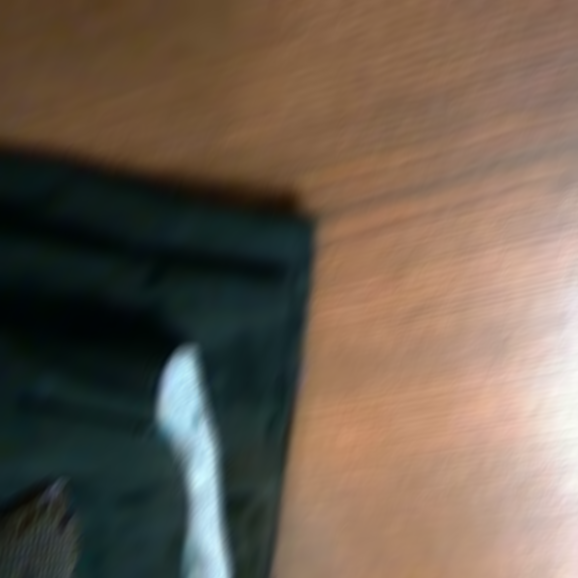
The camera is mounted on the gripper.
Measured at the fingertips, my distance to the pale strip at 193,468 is 175 mm.
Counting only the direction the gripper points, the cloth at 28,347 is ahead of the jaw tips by 136 mm.
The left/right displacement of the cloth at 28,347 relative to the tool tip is 131 mm to the left.
